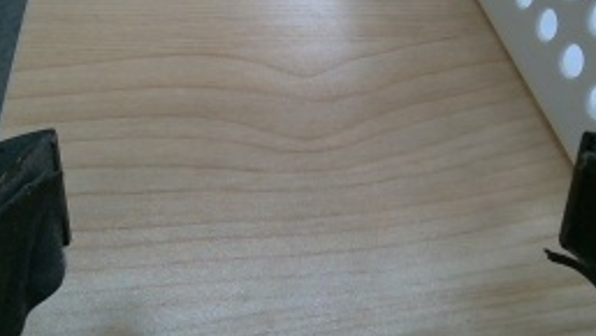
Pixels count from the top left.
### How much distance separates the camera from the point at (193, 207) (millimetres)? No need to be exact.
127 mm.

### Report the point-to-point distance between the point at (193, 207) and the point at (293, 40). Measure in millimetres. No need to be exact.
70 mm.

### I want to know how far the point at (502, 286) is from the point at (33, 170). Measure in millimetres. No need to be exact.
107 mm.

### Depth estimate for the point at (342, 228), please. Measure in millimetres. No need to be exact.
129 mm.

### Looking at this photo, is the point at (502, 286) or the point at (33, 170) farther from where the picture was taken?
The point at (502, 286).

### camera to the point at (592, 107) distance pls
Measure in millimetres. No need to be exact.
135 mm.

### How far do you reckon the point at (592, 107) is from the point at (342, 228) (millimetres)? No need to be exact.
73 mm.

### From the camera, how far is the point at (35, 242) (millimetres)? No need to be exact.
77 mm.

